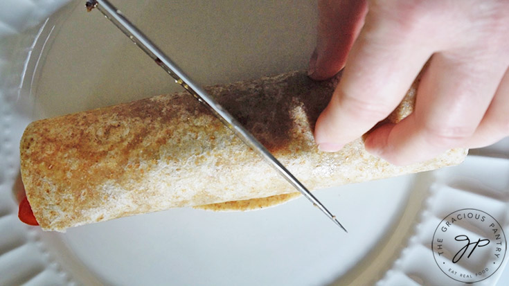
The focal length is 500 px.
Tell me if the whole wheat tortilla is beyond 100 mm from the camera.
yes
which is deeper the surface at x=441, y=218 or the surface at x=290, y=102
the surface at x=441, y=218
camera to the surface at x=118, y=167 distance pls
approx. 207 mm
